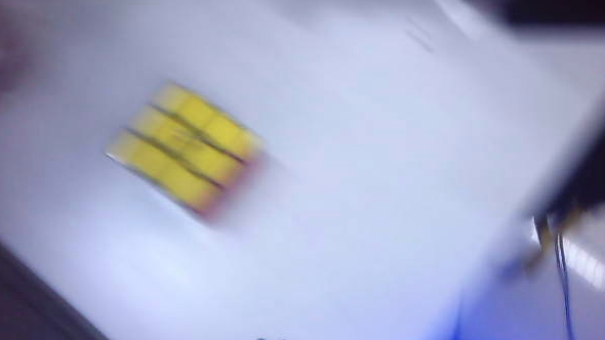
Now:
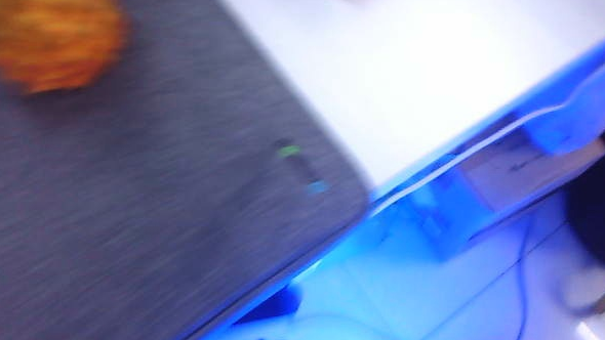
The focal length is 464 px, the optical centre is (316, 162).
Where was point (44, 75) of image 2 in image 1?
out of view
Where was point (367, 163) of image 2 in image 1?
out of view
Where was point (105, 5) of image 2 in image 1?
out of view
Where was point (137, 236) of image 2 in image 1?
out of view
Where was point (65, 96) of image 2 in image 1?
out of view
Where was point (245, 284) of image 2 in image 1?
out of view
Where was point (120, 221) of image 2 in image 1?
out of view
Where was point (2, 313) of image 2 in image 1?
out of view
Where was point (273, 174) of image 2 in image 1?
out of view
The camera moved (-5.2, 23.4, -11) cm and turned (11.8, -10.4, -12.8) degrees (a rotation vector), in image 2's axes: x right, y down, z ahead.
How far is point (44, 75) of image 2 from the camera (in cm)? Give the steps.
In image 1: out of view, so can't triangulate
Estimated depth ≈ 31.0 cm
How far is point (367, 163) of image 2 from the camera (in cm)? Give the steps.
In image 1: out of view, so can't triangulate
Estimated depth ≈ 34.7 cm
